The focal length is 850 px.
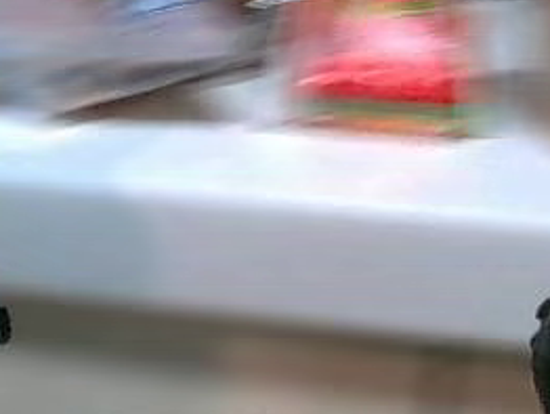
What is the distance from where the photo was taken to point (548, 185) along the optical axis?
0.252 m

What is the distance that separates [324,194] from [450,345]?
0.187 feet

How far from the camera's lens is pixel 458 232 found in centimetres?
23.3

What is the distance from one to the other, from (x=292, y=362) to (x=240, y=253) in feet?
0.138

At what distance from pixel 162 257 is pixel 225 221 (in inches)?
0.82

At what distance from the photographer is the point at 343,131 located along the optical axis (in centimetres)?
28.2

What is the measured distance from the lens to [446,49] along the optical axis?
27.8cm

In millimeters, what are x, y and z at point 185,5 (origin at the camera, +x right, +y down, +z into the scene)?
(-30, -67, 281)

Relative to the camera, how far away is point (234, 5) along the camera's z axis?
0.970 feet

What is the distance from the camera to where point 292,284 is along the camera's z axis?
237 millimetres

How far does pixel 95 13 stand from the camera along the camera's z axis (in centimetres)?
27.6

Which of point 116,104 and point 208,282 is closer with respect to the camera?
point 208,282

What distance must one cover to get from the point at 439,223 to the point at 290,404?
0.075m

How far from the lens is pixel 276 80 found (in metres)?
0.295

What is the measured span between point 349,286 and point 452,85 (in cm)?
8.0

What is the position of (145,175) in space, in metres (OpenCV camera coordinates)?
(-0.037, -0.009, 0.242)

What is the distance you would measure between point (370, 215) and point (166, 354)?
0.253ft

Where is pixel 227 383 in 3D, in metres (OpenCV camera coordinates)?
(-0.015, 0.054, 0.262)

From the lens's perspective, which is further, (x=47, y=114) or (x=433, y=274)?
(x=47, y=114)

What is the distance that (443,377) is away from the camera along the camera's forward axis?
0.834 ft
